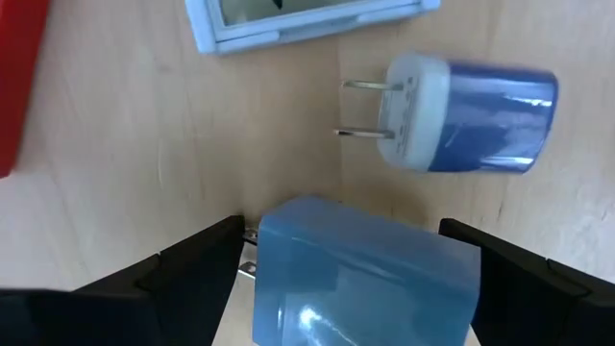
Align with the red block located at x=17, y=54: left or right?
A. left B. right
A
